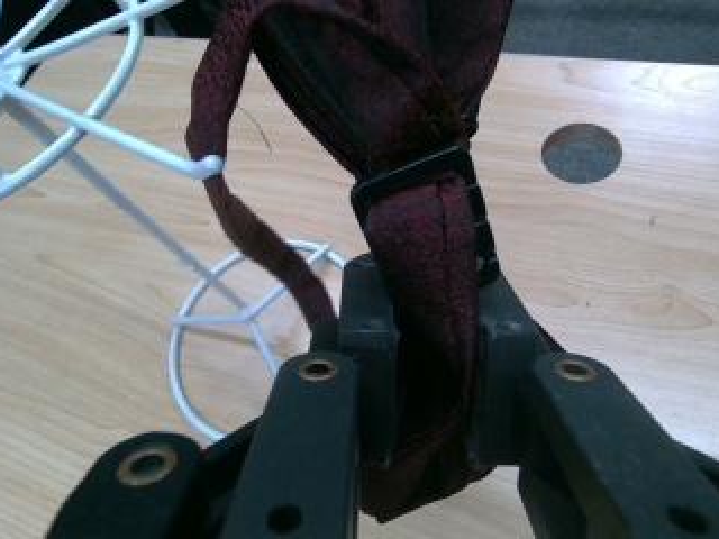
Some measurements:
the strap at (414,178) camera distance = 78 millimeters
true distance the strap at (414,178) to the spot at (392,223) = 8 millimeters
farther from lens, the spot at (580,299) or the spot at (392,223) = The spot at (580,299)
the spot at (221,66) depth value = 78 millimeters
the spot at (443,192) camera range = 77 millimeters
